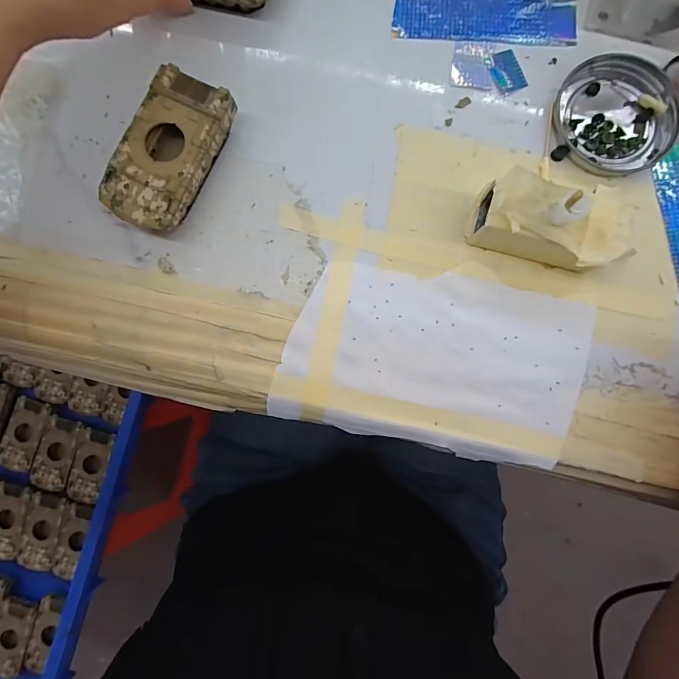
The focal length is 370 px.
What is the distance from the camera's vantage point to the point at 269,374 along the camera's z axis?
236 millimetres

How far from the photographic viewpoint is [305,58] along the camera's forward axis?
0.26 m

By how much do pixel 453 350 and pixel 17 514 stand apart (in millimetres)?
605

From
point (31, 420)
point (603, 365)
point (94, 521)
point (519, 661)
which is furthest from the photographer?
point (519, 661)

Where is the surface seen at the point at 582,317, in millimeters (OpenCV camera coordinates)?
(155, -14, 239)

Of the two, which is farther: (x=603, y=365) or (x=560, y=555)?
(x=560, y=555)

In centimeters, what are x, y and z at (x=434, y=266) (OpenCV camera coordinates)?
(6.1, -4.7, 24.3)

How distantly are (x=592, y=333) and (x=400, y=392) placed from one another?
0.420 ft

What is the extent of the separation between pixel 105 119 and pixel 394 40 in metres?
0.21

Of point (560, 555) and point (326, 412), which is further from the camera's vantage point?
point (560, 555)

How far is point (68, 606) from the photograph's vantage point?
444 mm

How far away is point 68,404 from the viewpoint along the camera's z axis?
51.0 cm

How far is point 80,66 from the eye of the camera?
254 millimetres

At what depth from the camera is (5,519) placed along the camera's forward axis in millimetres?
497

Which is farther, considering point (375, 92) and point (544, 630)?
point (544, 630)

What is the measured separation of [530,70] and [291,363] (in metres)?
0.26

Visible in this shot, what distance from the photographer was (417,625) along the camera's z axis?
8.74 inches

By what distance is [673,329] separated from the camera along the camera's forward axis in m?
0.24

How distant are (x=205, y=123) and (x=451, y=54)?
0.562 feet

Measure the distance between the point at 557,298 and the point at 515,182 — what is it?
0.267 feet

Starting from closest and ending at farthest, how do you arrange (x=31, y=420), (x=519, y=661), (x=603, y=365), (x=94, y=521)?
(x=603, y=365), (x=94, y=521), (x=31, y=420), (x=519, y=661)

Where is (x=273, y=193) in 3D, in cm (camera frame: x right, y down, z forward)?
(-4.4, -9.7, 25.0)

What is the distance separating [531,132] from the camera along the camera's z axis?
0.25 metres
